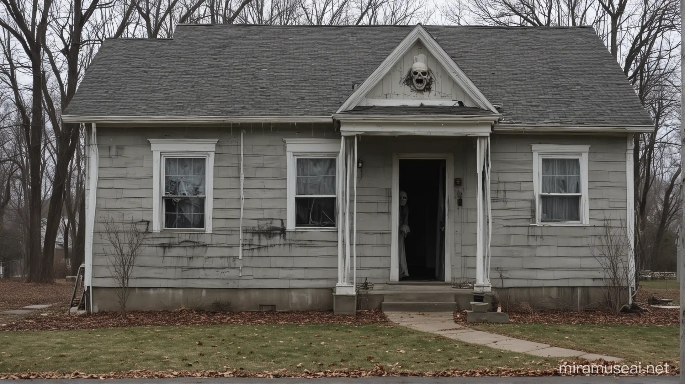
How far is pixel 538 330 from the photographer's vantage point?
10648 millimetres

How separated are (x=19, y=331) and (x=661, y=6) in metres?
23.2

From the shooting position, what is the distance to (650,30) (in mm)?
24859

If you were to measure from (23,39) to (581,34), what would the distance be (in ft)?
59.7

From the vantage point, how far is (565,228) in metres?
13.4

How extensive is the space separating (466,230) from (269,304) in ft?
13.8

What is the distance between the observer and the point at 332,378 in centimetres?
743

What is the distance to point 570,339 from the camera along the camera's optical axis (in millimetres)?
9844

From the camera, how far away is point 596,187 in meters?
13.4

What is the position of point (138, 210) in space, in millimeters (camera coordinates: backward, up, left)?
(-13289, -355, 4020)

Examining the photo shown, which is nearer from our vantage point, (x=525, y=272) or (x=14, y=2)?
(x=525, y=272)

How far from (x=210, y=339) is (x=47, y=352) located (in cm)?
215

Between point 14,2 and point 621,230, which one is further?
point 14,2

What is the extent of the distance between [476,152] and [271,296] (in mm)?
4847

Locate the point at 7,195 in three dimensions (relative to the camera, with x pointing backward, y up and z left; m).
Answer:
(-34.25, -0.20, 16.99)

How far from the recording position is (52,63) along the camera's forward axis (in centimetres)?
2484

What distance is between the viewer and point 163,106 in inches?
531

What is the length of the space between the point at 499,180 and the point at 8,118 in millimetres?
31809

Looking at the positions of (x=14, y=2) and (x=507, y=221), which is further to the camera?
(x=14, y=2)

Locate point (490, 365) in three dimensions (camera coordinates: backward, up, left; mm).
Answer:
(-7973, -2049, -1742)

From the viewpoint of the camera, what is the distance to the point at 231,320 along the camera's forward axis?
472 inches
